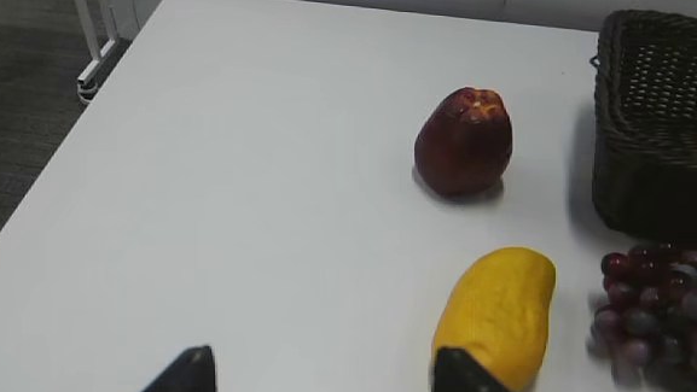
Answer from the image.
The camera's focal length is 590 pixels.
<question>From this photo, how wide is the dark red apple at pixel [464, 141]? Roughly is fine.</question>
<answer>Side to side, the width of the dark red apple at pixel [464, 141] is about 7 centimetres.</answer>
<question>Tell me how far it is between the dull-yellow mango at pixel [498, 312] and the dark red apple at pixel [464, 141]. Roughly is fine.</question>
<answer>The segment joining the dull-yellow mango at pixel [498, 312] and the dark red apple at pixel [464, 141] has a length of 13 centimetres.</answer>
<question>The dull-yellow mango at pixel [498, 312] — depth? Roughly is fine.</question>
<answer>The distance from the camera to the dull-yellow mango at pixel [498, 312] comes out to 33 centimetres.</answer>
